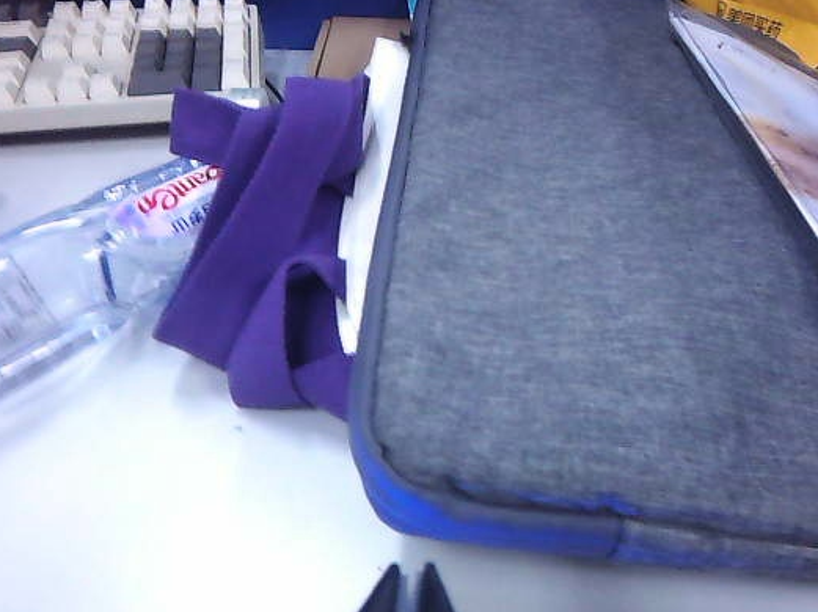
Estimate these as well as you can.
Check the distance from my fingertips to the bottle at (x=65, y=280). Round it.
=> Around 27cm to the bottle at (x=65, y=280).
what's the forward distance to the purple strap at (x=273, y=163) from the fingertips along the approach axis
Round it.
=> Estimated 23cm.
Gripper needs to go left or right to reach the purple strap at (x=273, y=163)?
=> left
